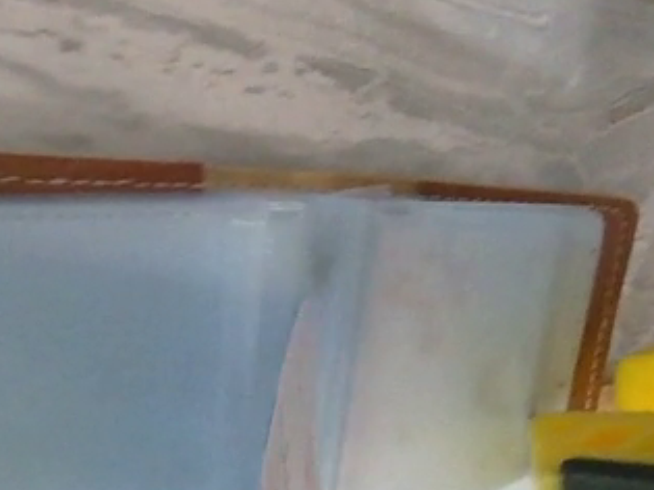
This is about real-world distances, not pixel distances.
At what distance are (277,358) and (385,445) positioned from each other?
0.098ft

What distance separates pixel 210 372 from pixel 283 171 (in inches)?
1.31

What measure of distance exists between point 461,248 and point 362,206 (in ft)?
0.077

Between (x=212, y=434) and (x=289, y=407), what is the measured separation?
1.4cm

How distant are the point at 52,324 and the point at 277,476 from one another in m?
0.047

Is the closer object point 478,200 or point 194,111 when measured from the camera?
point 194,111

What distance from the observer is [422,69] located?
140 mm

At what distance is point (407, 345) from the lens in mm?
145

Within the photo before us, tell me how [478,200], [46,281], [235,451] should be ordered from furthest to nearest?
[478,200]
[235,451]
[46,281]

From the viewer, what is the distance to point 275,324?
130 millimetres

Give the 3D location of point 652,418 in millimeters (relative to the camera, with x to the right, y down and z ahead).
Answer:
(55, 29, 139)

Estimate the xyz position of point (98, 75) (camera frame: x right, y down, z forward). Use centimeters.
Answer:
(-3.1, -2.3, 11.0)

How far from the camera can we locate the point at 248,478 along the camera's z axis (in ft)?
0.434

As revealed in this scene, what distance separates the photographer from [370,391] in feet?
0.467

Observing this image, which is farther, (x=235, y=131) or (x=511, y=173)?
(x=511, y=173)

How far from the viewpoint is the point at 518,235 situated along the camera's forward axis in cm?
15.6

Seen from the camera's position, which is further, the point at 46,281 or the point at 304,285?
the point at 304,285

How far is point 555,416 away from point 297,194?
69mm

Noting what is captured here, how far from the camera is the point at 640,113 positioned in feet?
0.567

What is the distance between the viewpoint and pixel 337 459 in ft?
0.464

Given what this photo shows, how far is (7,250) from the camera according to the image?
10.5cm

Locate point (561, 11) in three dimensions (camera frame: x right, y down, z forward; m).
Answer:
(0.041, -0.041, 0.155)

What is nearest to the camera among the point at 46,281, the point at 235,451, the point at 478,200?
the point at 46,281
